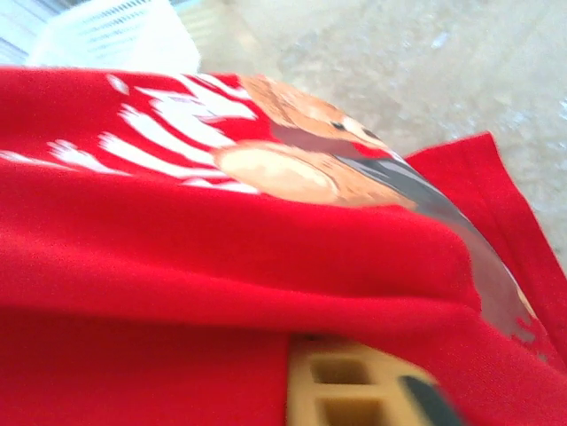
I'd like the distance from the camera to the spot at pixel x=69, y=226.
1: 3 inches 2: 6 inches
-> 1: 3 inches
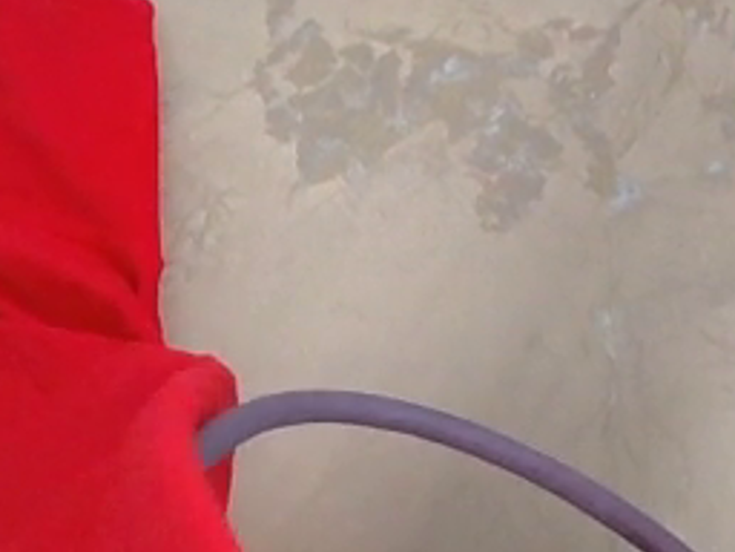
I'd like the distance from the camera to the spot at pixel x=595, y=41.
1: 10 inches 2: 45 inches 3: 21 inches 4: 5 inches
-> 3: 21 inches
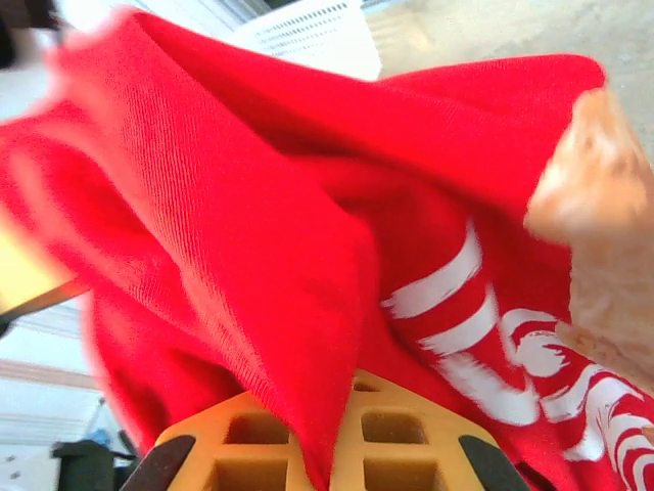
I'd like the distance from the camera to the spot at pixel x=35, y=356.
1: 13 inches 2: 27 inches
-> 2: 27 inches
